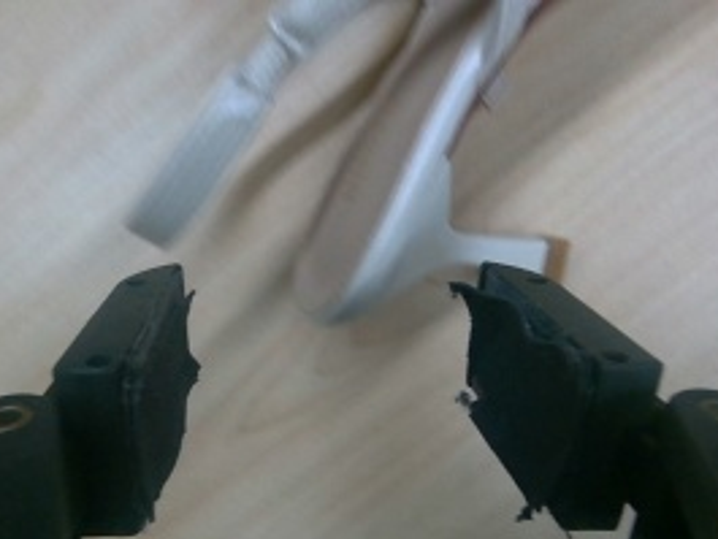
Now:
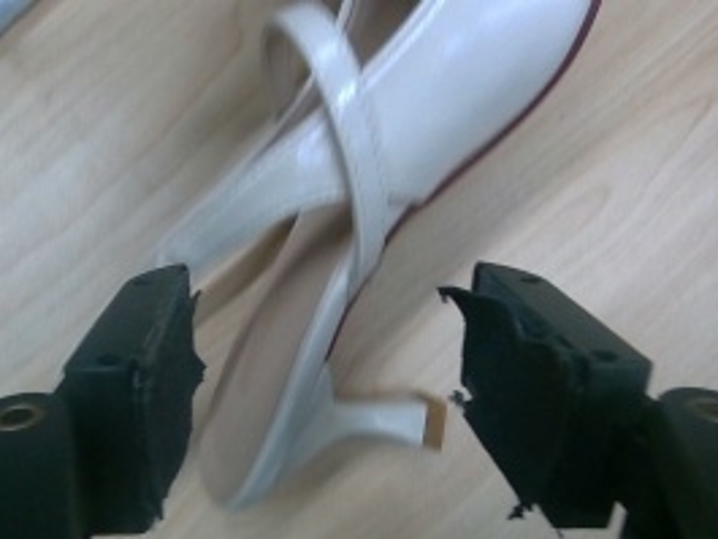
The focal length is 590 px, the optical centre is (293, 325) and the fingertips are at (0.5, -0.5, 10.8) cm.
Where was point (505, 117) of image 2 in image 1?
out of view
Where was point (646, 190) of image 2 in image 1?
out of view
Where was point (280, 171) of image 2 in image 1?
out of view
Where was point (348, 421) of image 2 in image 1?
[461, 249]
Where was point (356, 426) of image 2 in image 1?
[469, 255]
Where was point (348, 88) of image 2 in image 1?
out of view
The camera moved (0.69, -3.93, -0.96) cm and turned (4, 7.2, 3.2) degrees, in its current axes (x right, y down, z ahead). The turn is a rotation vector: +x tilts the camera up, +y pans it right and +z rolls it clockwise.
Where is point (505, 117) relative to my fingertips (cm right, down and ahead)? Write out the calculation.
Same point in image 1: out of view, so can't triangulate
Depth ≈ 13.8 cm
Right of the camera = (x - centre x) · depth / focal length = (505 - 293) · 13.8 / 590 = 5.0 cm
Down from the camera = (y - centre y) · depth / focal length = (117 - 325) · 13.8 / 590 = -4.9 cm
Offset = (right, down, depth) - fingertips = (5.0, -4.9, 13.8) - (0.5, -0.5, 10.8) = (4.5, -4.4, 3.0) cm
Between the fingers? no
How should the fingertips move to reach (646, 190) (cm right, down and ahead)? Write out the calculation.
Same point in image 1: out of view, so can't triangulate
Depth ≈ 19.9 cm
Right of the camera = (x - centre x) · depth / focal length = (646 - 293) · 19.9 / 590 = 11.9 cm
Down from the camera = (y - centre y) · depth / focal length = (190 - 325) · 19.9 / 590 = -4.6 cm
Offset = (right, down, depth) - fingertips = (11.9, -4.6, 19.9) - (0.5, -0.5, 10.8) = (11.4, -4.1, 9.1) cm
Between the fingers? no
